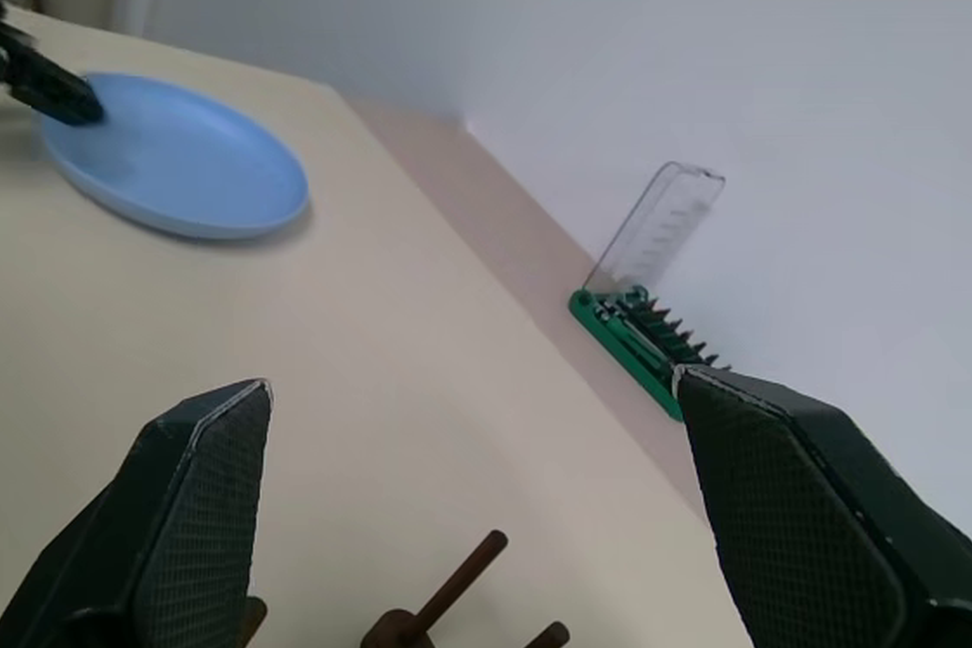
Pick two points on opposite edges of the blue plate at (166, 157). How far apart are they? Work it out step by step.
Real size ≈ 15.4 cm
Edges: (88, 126), (300, 211)
Size in the image = sqrt((300 - 88)^2 + (211 - 126)^2) = 228 px
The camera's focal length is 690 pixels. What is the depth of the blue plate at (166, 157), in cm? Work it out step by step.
Depth = focal length * real size / size in the image = 690 * 15.4 / 228 = 46.6 cm
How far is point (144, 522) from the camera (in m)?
0.064
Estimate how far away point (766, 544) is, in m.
0.078
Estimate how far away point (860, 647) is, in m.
0.063
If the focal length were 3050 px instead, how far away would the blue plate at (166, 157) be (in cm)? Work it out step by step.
Depth = focal length * real size / size in the image = 3050 * 15.4 / 228 = 206.0 cm
